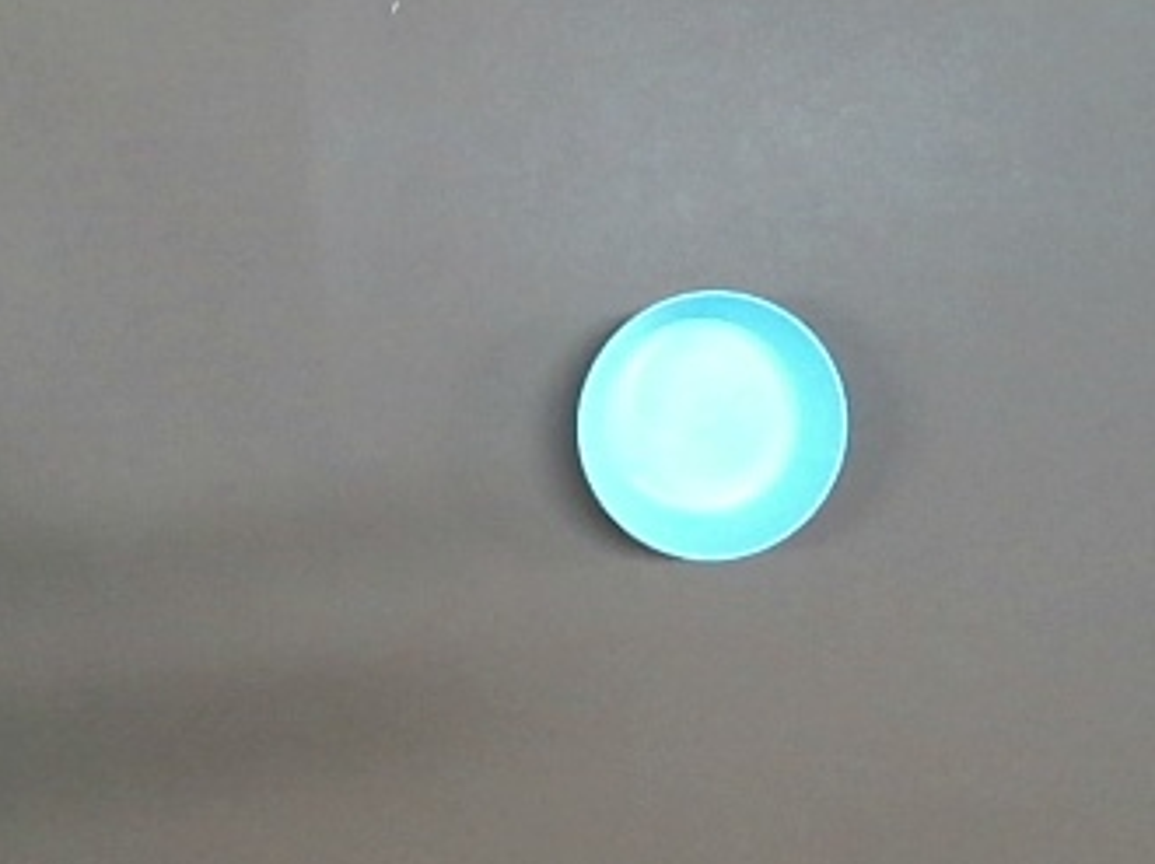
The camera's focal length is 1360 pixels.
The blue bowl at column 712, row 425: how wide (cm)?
About 12.4cm.

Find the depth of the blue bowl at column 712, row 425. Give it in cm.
About 63.9cm.

